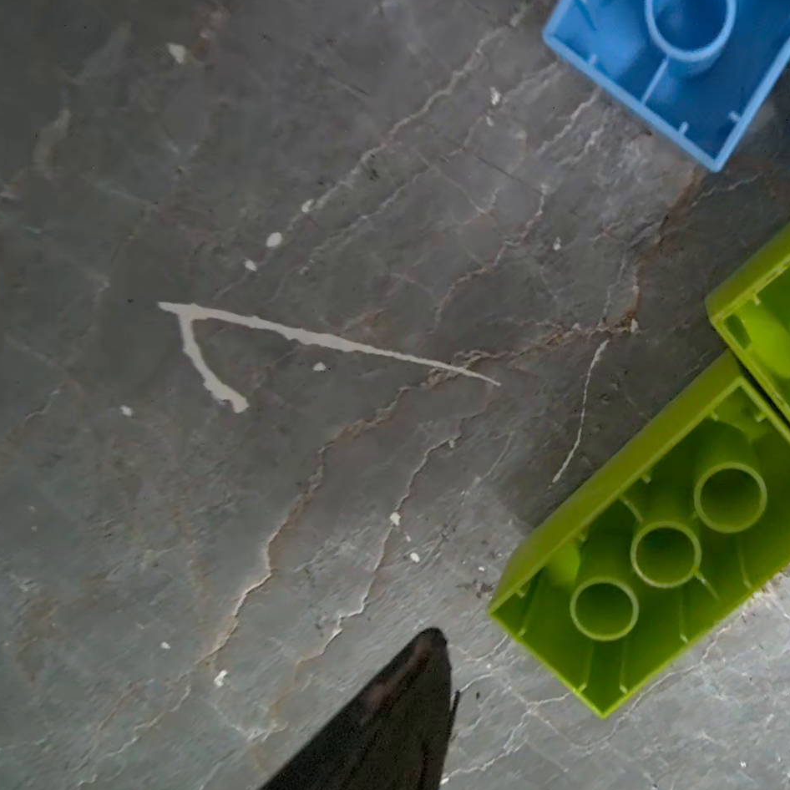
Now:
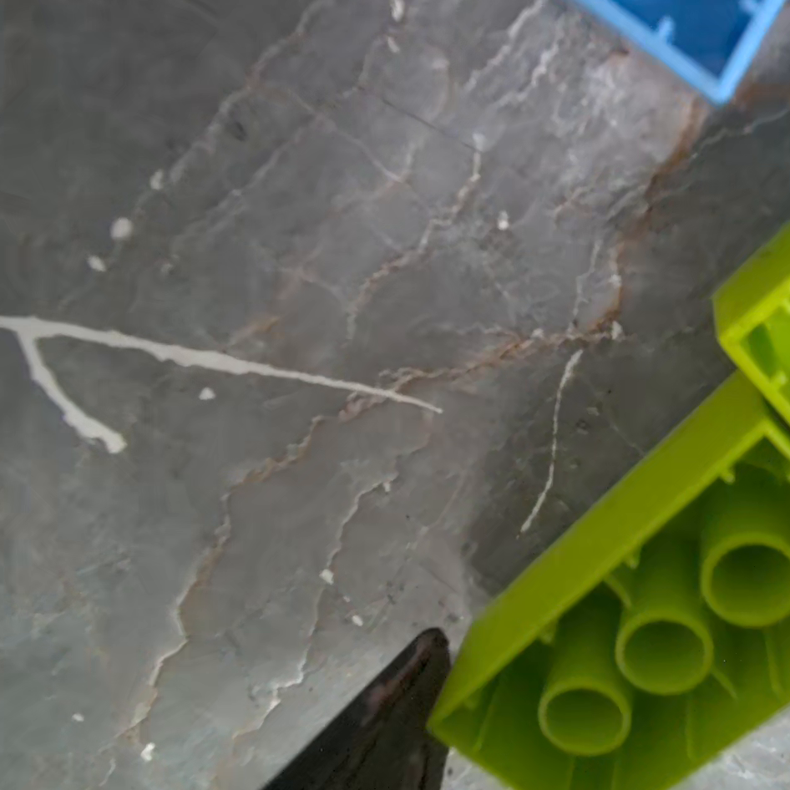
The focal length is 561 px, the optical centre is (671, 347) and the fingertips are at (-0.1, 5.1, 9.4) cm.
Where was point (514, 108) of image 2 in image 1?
[571, 167]
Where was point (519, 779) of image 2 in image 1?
[552, 658]
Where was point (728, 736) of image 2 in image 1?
[711, 622]
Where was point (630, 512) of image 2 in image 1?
[643, 448]
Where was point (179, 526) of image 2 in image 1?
[280, 474]
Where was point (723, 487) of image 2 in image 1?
[710, 423]
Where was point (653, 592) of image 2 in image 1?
[657, 510]
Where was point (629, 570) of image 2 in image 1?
[643, 486]
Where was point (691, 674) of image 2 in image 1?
[684, 573]
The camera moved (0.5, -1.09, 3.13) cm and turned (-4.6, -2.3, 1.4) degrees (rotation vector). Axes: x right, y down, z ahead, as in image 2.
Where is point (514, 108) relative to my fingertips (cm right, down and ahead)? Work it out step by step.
Same point in image 1: (571, 167)
Lens distortion: small
Without the rotation = (571, 167) rotated by (4.6, 2.3, -1.4) degrees = (586, 120)
Parallax in x = 586 − 514 = 72 px
Pixels from centre = 586 − 671 = -85 px
Depth = (focal length × move right − pixels from centre × move ahead) ÷ parallax = (561 × 0.5 − (-85) × 3.13) ÷ 72 = (280.5 − (-266.05)) ÷ 72 = 546.55 ÷ 72 = 7.6 cm
Right of the camera ≈ -2.1 cm
Down from the camera ≈ -3.0 cm
From the fingertips = (right, down, depth) − fingertips = (-2.1, -3.0, 7.6) − (-0.1, 5.1, 9.4) = (-2.0, -8.1, -1.8) cm
Is that point where the fingertips would close? no
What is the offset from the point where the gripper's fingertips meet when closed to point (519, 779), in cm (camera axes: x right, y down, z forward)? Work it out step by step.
Same point in image 1: (552, 658)
Lens distortion: small
Without the rotation = (552, 658) rotated by (4.6, 2.3, -1.4) degrees = (586, 602)
Parallax in y = 602 − 779 = -177 px
Pixels from centre = 602 − 347 = 255 px
Depth = (focal length × move down − pixels from centre × move ahead) ÷ parallax = (561 × (-1.09) − 255 × 3.13) ÷ (-177) = (-611.49 − 798.15) ÷ (-177) = -1409.64 ÷ (-177) = 8.0 cm
Right of the camera ≈ -2.2 cm
Down from the camera ≈ 5.8 cm
From the fingertips = (right, down, depth) − fingertips = (-2.2, 5.8, 8.0) − (-0.1, 5.1, 9.4) = (-2.1, 0.7, -1.4) cm
Is that point where the fingertips would close? maybe
